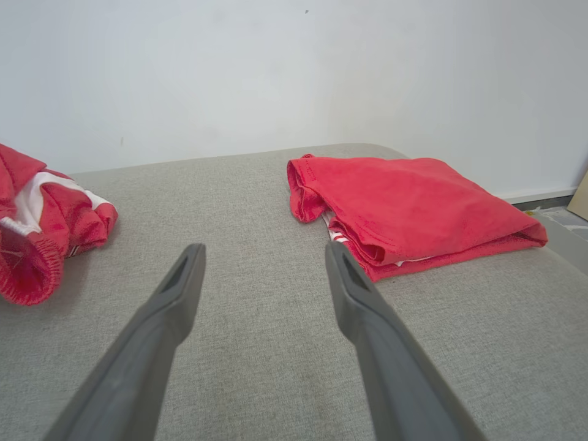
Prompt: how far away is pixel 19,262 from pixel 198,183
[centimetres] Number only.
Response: 20.7

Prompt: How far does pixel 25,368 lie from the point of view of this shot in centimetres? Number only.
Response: 17.0

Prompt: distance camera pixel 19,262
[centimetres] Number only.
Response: 19.3

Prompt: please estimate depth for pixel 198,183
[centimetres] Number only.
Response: 37.2

